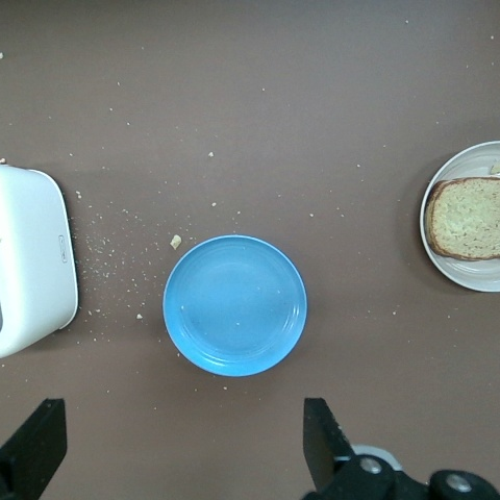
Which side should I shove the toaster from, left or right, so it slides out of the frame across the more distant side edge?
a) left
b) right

a

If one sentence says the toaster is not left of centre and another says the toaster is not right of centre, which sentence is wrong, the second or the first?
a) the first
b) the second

a

